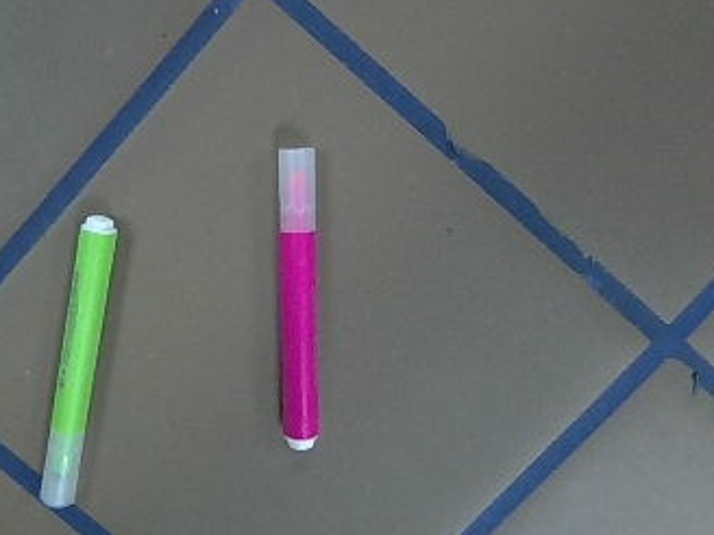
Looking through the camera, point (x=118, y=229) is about 43.2 cm away.
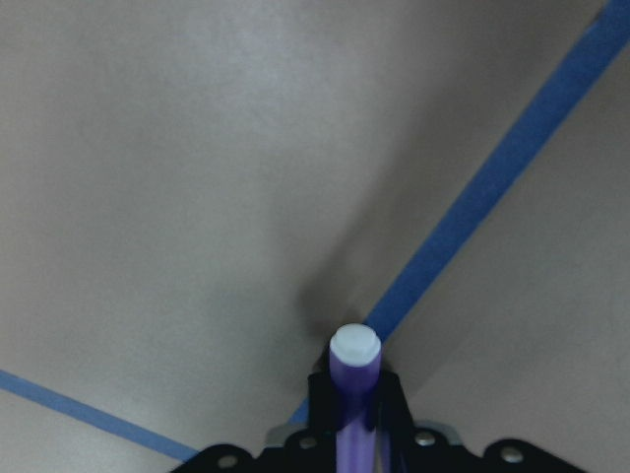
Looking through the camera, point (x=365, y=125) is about 11.7 cm away.
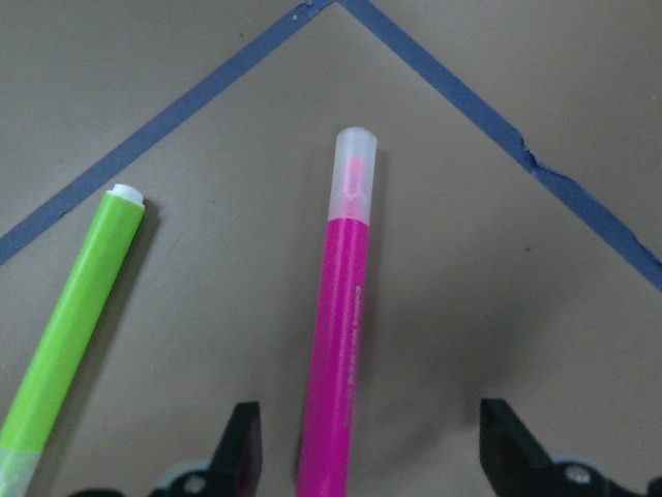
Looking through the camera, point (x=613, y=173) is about 17.7 cm away.
